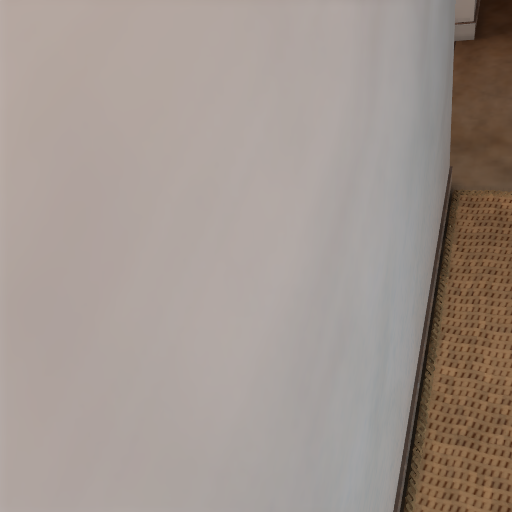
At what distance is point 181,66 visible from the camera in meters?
0.201

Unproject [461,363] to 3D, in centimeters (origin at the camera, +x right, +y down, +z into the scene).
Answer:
(61.0, 31.9, 145.8)

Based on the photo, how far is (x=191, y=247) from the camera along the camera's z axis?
0.731 feet

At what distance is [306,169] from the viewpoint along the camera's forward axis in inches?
13.99

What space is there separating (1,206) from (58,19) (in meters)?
0.058

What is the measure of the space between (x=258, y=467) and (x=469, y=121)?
2.010 metres

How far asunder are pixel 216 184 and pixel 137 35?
3.16 inches

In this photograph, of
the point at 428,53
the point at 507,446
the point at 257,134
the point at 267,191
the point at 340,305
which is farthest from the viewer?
the point at 507,446

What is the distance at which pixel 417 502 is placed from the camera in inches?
50.72

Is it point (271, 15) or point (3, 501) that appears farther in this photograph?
point (271, 15)

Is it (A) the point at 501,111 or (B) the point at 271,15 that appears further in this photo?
(A) the point at 501,111

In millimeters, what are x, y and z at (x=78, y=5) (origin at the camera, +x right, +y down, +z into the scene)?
(-54, -76, 149)

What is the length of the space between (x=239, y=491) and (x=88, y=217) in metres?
0.218

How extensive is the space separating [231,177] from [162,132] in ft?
0.206

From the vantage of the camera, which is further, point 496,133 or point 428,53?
point 496,133

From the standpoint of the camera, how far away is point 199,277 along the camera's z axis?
232 mm

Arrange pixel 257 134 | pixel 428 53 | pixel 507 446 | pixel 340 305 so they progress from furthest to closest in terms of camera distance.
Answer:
pixel 507 446 > pixel 428 53 > pixel 340 305 > pixel 257 134

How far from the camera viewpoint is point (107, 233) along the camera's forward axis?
17.1cm

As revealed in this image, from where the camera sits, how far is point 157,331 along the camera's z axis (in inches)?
8.09

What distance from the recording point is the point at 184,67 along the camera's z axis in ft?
0.666

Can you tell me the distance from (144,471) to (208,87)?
6.68 inches

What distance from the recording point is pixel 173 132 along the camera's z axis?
20.1 centimetres

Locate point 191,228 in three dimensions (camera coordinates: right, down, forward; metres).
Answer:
(-0.029, -0.012, 0.221)
